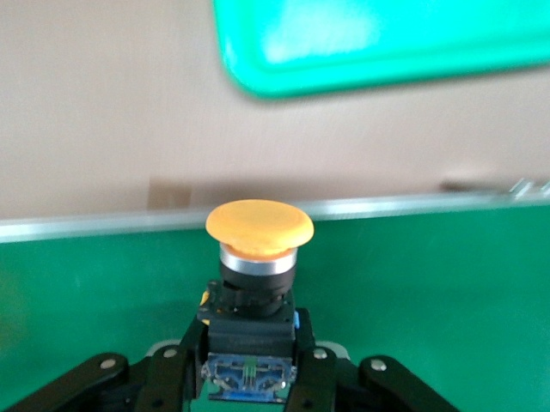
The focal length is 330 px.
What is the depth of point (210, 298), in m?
0.13
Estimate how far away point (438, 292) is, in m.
0.21
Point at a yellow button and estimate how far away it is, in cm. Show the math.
Position in the image: (260, 229)
Edges: (206, 229), (313, 229)
Apparent size = 313 - 206 = 107 px
True size ~ 4.0 cm
Distance = focal length * true size / apparent size = 330 * 4.0 / 107 = 12.3 cm
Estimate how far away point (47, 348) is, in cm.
21.3
